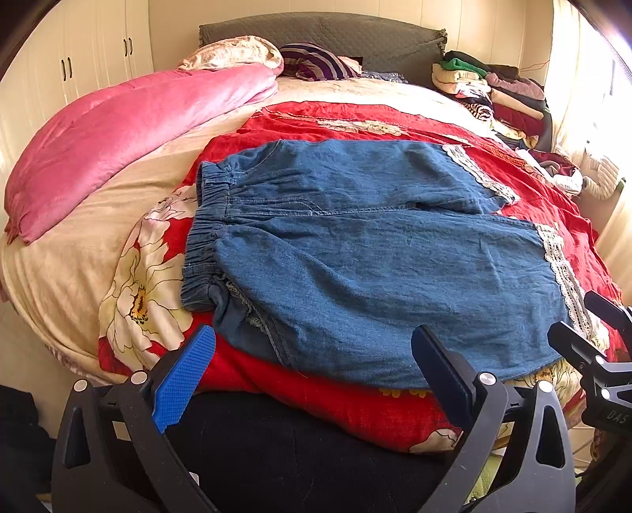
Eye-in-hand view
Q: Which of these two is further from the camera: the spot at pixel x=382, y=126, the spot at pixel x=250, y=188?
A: The spot at pixel x=382, y=126.
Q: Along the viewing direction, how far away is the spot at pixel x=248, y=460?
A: Approximately 11.5cm.
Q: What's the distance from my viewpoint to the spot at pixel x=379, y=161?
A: Approximately 34.7cm.
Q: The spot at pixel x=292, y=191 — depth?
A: Approximately 26.3cm.
